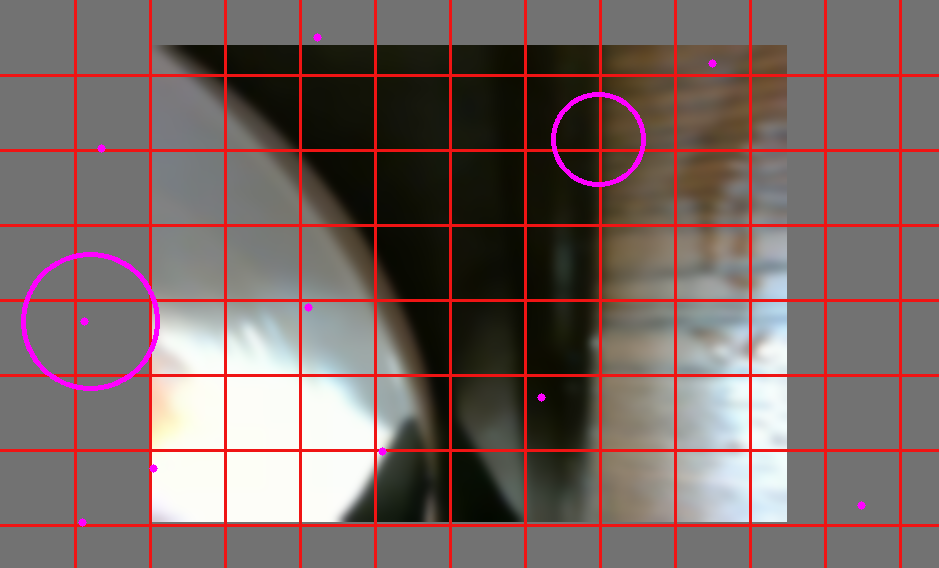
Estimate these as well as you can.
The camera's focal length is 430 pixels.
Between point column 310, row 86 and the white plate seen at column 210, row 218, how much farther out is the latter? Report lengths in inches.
0.8

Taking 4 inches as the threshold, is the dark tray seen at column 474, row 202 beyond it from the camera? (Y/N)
N.

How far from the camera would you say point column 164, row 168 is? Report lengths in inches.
3.5

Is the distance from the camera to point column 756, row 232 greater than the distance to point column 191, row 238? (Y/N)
N.

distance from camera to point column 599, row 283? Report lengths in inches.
3.1

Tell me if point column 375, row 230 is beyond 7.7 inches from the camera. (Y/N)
N.

